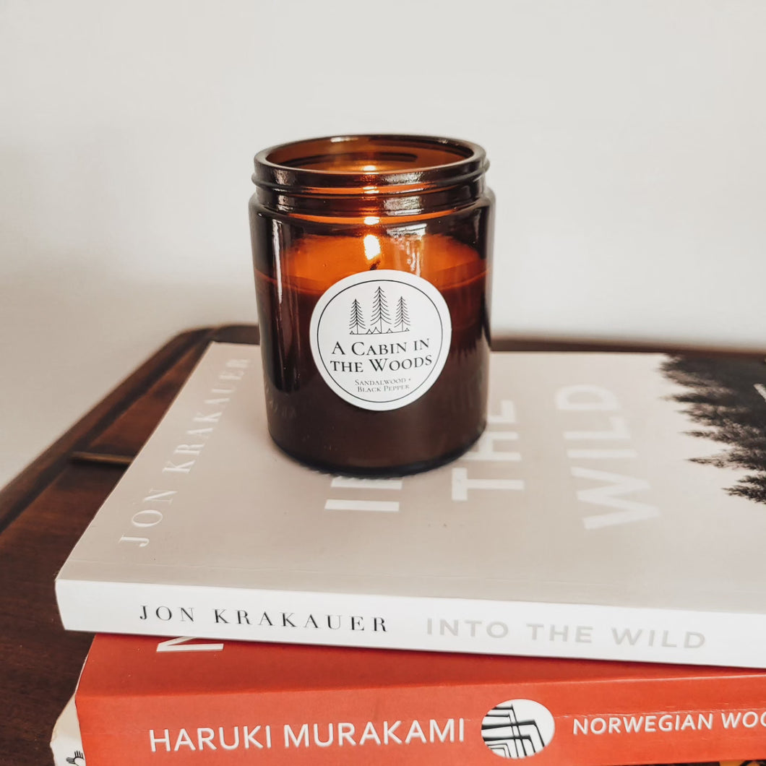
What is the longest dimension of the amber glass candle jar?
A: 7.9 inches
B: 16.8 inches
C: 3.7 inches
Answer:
C
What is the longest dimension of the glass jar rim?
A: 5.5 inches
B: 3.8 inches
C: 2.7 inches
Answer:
C
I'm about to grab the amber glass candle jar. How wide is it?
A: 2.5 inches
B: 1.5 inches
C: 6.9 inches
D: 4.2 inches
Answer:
A
